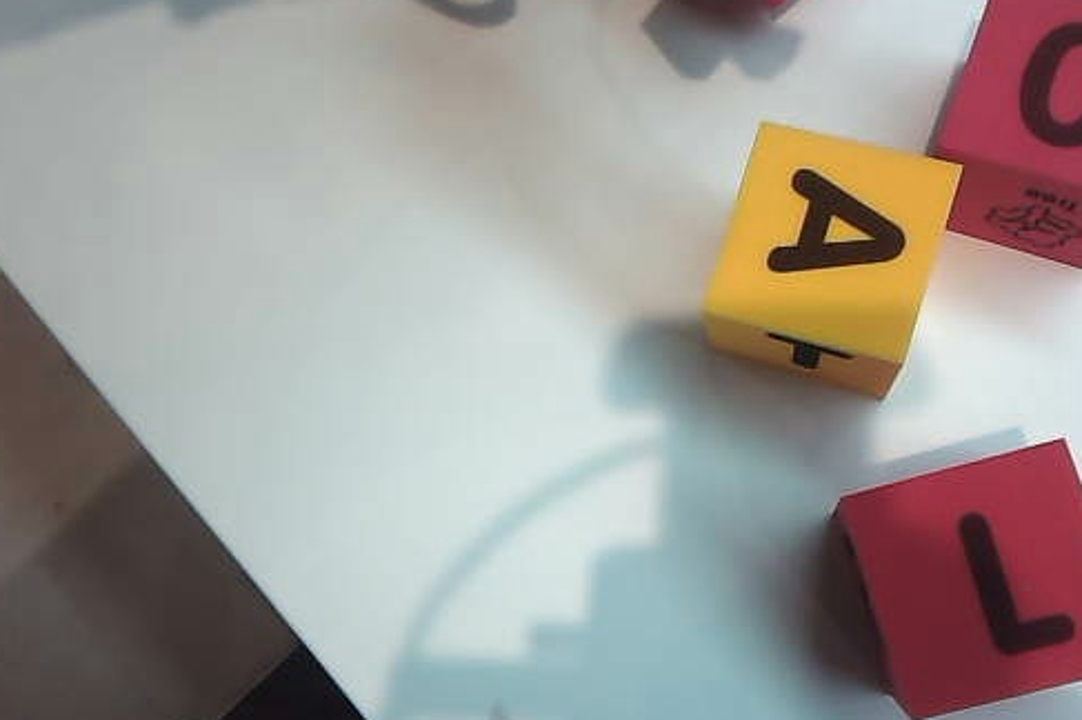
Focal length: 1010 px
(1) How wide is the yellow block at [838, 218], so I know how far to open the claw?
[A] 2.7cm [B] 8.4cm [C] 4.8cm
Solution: C
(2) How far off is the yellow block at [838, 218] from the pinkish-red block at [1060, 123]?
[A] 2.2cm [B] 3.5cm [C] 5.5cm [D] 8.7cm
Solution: C
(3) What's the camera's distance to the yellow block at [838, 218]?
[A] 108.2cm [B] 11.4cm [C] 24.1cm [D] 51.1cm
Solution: C
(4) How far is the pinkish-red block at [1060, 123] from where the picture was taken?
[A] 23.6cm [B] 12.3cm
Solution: A
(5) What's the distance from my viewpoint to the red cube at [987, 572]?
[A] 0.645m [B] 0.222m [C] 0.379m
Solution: B
